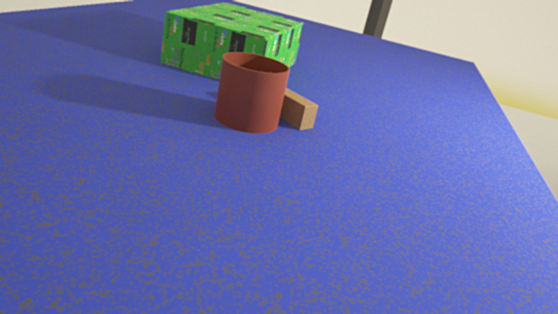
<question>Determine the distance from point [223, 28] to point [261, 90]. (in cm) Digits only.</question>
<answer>18</answer>
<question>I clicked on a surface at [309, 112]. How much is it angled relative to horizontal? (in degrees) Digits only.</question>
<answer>89</answer>
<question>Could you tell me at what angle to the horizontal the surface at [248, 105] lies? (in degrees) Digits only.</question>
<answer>90</answer>
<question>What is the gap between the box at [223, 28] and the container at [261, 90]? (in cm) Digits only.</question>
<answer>8</answer>
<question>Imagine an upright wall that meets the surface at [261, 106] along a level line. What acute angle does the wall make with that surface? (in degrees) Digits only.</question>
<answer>0</answer>
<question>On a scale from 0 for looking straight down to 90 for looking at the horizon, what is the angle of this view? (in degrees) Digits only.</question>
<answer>65</answer>
